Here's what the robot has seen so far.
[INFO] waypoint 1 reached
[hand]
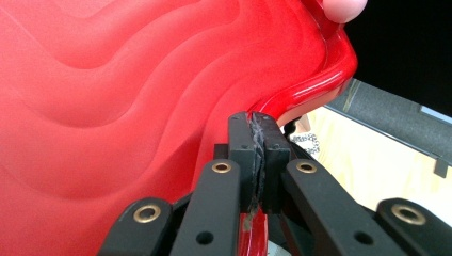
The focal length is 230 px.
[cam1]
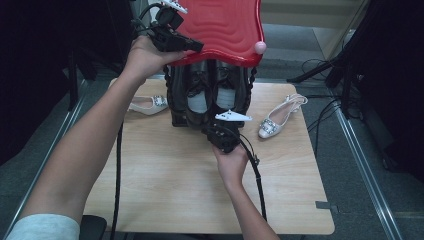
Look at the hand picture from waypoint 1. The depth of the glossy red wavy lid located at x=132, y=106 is 13.3 cm.
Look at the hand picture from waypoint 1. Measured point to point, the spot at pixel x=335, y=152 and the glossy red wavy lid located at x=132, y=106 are 46.7 cm apart.
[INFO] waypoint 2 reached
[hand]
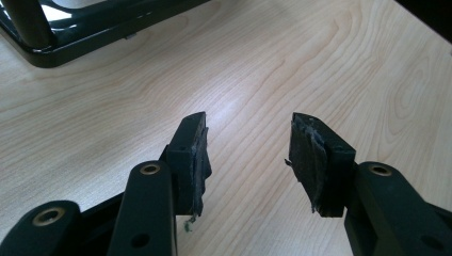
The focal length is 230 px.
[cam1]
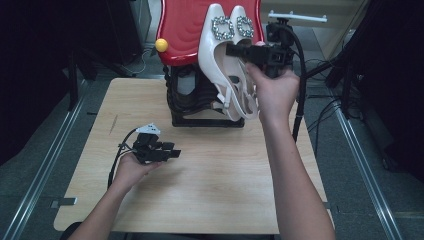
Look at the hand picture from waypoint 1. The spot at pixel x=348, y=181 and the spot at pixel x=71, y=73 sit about 48.6 cm from each other.
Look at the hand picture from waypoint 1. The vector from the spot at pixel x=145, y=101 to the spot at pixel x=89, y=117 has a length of 3.0 cm.
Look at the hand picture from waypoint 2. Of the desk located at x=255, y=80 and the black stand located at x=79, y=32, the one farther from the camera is the desk.
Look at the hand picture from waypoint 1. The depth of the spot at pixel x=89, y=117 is 12.3 cm.
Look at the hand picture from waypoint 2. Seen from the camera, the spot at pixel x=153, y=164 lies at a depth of 7.4 cm.
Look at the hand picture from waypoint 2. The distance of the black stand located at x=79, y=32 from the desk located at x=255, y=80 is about 14.0 cm.
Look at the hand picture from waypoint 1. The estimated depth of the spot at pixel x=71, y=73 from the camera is 12.2 cm.
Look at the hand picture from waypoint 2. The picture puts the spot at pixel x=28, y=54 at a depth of 14.6 cm.
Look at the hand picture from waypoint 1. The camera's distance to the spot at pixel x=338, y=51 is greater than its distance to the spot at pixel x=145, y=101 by 4.0 cm.
